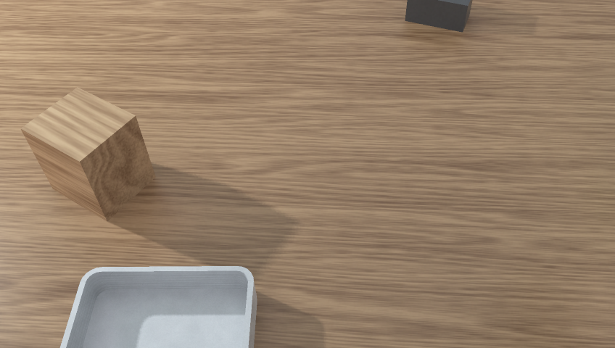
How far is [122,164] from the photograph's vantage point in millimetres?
495

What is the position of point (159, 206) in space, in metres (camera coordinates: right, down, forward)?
(-0.129, 0.028, 0.519)

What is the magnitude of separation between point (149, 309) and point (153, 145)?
18.0cm

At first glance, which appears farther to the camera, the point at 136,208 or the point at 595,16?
the point at 595,16

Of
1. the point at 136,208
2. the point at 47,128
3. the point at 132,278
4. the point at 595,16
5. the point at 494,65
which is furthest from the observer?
the point at 595,16

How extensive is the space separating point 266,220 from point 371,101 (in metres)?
0.18

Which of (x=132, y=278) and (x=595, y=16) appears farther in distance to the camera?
(x=595, y=16)

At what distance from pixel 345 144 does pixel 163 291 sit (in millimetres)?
217

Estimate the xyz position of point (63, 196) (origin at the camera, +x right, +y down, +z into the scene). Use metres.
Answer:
(-0.218, 0.020, 0.529)

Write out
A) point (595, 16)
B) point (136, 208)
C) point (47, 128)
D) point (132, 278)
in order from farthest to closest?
point (595, 16) > point (136, 208) > point (47, 128) > point (132, 278)

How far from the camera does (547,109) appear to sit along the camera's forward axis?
58.8cm

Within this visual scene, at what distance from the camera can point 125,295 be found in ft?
1.50

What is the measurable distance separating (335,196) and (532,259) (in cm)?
16.9

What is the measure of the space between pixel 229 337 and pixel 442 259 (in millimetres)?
177

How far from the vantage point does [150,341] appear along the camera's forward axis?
430 millimetres

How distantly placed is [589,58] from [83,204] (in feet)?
1.76

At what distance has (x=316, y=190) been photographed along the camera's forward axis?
526 millimetres

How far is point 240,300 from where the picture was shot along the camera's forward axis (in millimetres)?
451

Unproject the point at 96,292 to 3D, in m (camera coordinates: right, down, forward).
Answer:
(-0.162, 0.091, 0.453)

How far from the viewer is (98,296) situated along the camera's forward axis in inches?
17.97

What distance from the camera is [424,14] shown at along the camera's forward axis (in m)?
0.68

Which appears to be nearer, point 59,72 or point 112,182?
point 112,182

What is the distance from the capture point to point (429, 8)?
0.67m
